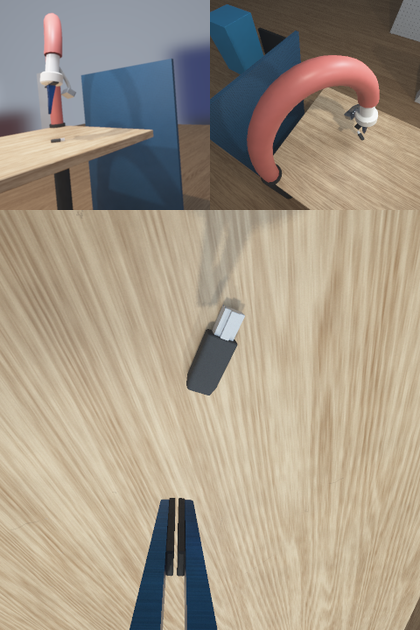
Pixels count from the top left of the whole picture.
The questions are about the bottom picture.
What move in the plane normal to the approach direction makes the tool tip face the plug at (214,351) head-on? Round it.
Right by 2 cm, up by 3 cm
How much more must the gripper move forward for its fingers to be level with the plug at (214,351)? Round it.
Approximately 9 cm
